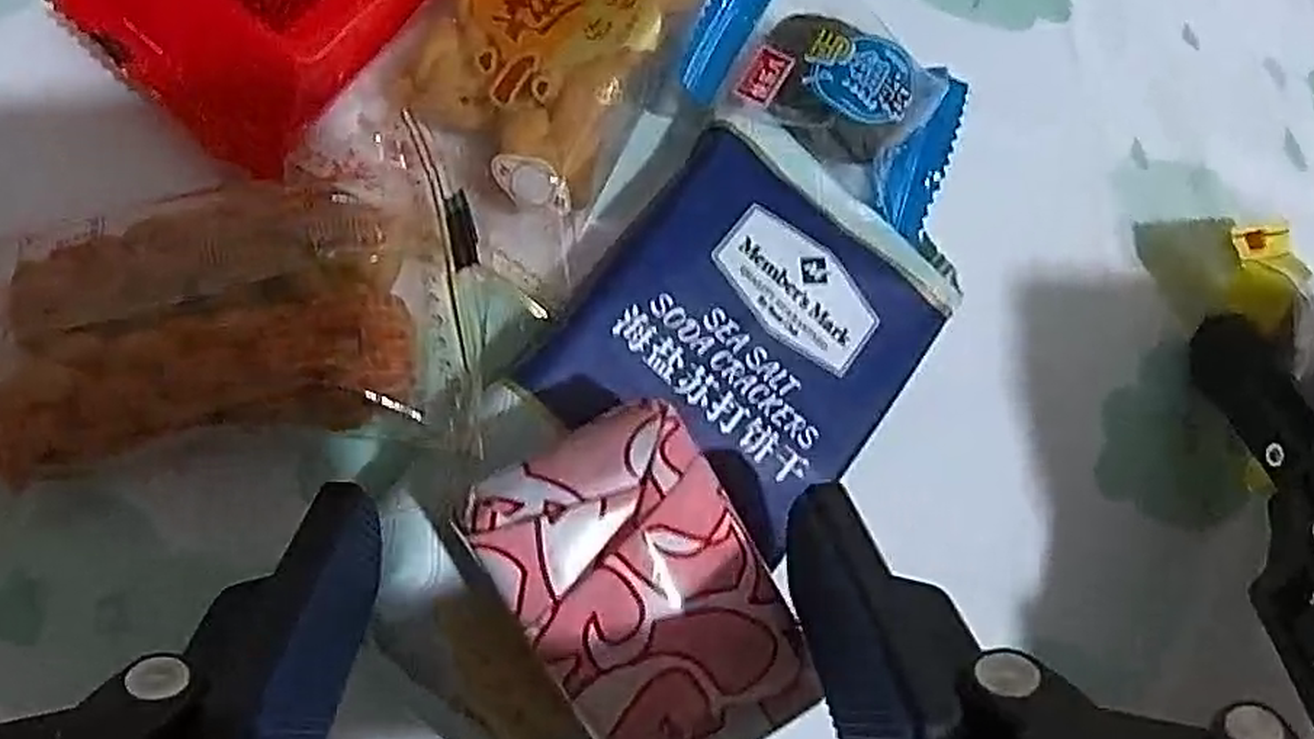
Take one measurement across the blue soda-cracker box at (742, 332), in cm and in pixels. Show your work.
Real span ~ 5.3 cm
Edges: (620, 236), (871, 434)
Span in pixels = sqrt((871 - 620)**2 + (434 - 236)**2) = 320 px
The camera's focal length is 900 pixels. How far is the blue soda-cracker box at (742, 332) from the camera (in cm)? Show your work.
Distance = focal length * real span / span in pixels = 900 * 5.3 / 320 = 14.9 cm
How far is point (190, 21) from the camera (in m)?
0.145
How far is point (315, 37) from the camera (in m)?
0.147
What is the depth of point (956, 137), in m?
0.178
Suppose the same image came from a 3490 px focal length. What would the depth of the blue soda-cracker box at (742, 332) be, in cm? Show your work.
Distance = focal length * real span / span in pixels = 3490 * 5.3 / 320 = 57.8 cm
